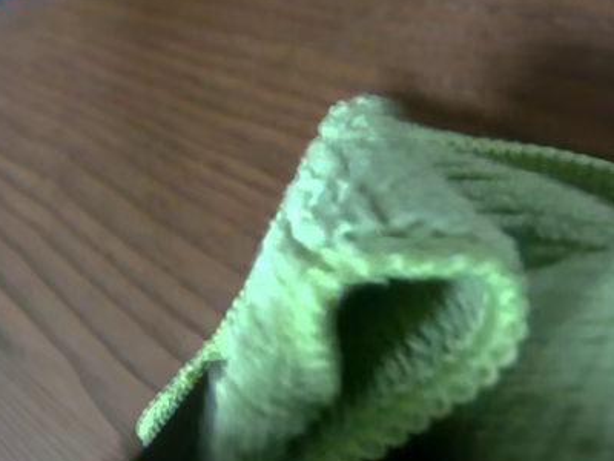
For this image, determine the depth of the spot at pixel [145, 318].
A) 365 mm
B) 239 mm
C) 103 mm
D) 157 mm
D
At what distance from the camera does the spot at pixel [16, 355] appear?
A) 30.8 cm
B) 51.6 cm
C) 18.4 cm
C
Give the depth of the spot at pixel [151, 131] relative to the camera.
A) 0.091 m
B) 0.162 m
B
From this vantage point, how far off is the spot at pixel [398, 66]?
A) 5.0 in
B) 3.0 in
A
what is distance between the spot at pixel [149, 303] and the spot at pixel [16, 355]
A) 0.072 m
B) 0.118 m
A
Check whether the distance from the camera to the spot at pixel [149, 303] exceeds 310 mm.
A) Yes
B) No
B
